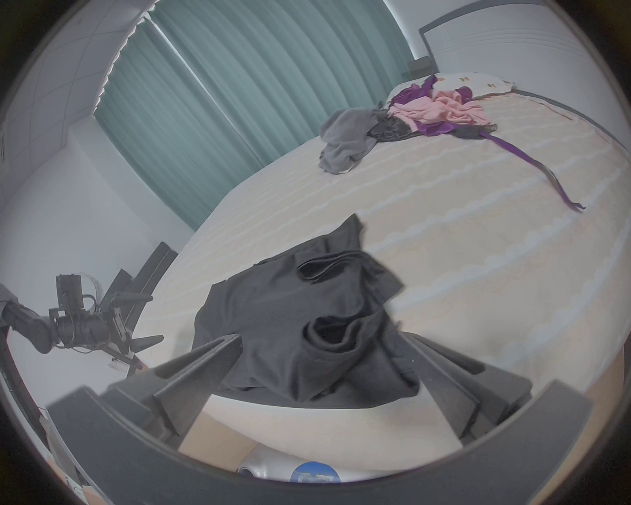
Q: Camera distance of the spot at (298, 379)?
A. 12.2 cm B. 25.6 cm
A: A
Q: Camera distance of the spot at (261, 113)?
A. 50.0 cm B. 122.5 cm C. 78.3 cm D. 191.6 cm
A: B
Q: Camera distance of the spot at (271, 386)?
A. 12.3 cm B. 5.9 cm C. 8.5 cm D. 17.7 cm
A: A
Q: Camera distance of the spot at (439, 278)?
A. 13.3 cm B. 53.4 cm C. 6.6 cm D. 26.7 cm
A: A
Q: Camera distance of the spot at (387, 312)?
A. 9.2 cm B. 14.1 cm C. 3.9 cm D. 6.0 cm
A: B
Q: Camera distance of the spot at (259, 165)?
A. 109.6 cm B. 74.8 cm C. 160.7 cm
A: C
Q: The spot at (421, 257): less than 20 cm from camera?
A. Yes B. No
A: A
